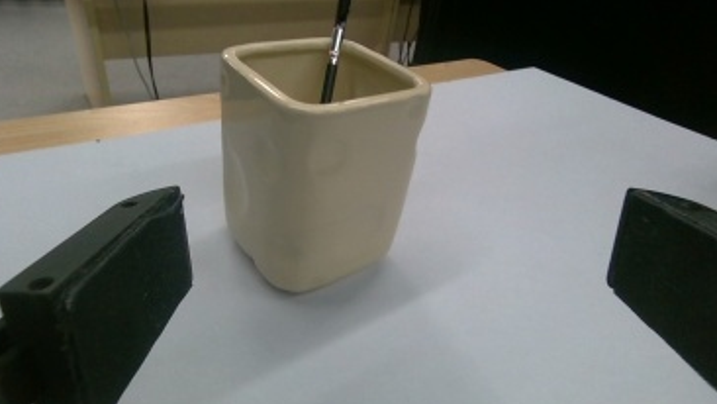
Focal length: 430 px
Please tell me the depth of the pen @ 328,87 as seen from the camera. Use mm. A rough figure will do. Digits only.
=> 220
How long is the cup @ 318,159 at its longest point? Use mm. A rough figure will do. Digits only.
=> 133
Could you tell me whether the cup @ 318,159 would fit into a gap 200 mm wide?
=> yep
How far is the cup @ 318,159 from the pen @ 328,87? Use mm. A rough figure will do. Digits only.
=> 64
